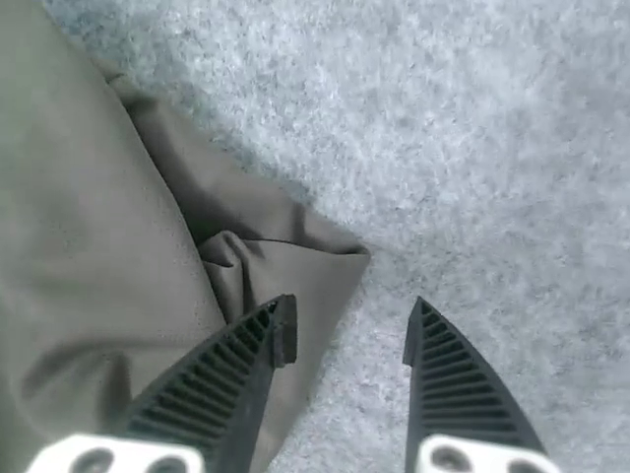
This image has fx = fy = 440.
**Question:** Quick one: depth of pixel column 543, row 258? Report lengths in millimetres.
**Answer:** 170 millimetres.

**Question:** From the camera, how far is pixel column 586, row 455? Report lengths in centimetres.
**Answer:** 18.8 centimetres.

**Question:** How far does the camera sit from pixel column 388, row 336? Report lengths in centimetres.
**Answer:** 17.2 centimetres.

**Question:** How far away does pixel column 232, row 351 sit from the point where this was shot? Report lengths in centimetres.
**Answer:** 10.3 centimetres.

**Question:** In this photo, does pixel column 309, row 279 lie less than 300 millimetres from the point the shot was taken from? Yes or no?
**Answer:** Yes.

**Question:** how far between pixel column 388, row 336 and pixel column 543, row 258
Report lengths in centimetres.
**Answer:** 6.6 centimetres.

